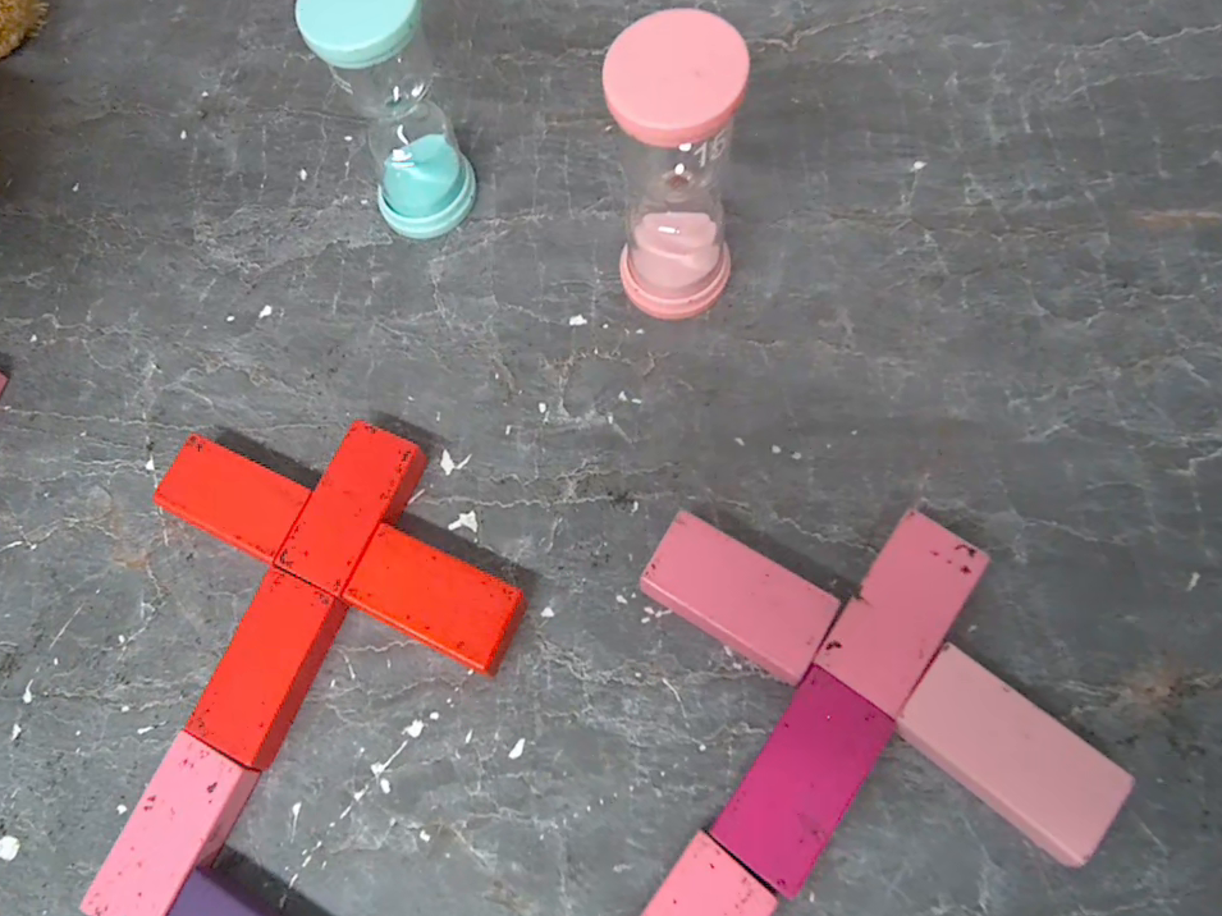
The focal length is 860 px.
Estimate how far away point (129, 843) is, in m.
0.285
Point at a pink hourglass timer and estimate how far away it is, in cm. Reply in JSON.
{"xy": [677, 62], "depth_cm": 26.0}
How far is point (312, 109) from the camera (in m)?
0.413
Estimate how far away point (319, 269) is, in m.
0.377
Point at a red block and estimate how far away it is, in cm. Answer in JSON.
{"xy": [370, 482], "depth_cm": 31.9}
